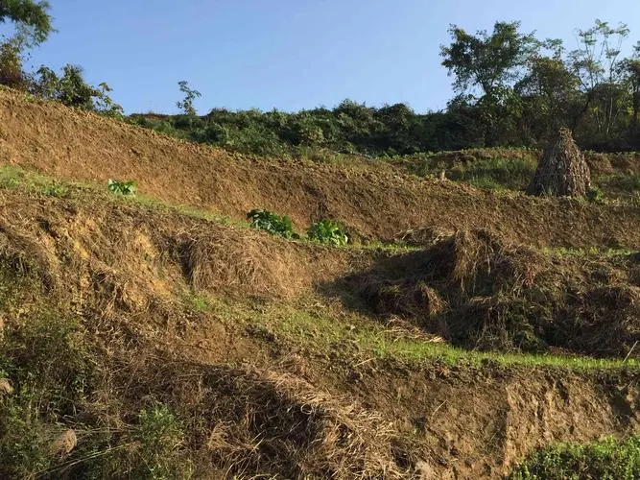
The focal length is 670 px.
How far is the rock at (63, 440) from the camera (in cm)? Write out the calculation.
Opposite edges: (53, 454), (75, 432)
Actual size ≈ 20.6 cm
Size in pixels = √((75 - 53)² + (454 - 432)²) = 31 px
Distance = focal length × actual size / size in pixels = 670 × 20.6 / 31 = 445.2 cm
